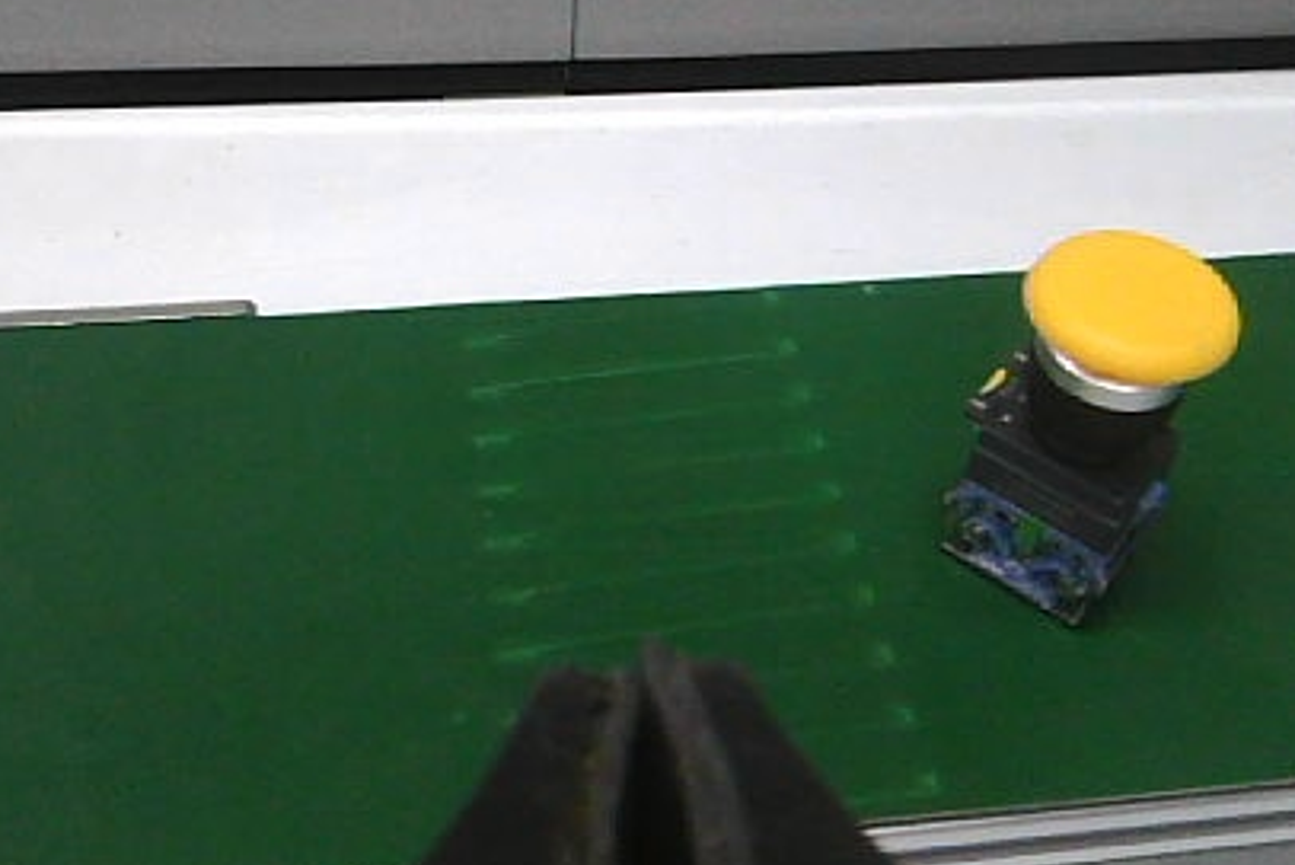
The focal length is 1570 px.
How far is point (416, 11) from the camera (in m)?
0.538
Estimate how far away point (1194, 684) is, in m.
0.320
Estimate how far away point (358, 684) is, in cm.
30.9
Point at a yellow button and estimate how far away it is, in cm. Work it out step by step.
Location: (1130, 304)
Endpoints: (1028, 308), (1235, 308)
Size in the image = 1235 - 1028 = 207 px
Real size: about 3.8 cm
Distance = focal length * real size / size in the image = 1570 * 3.8 / 207 = 28.8 cm
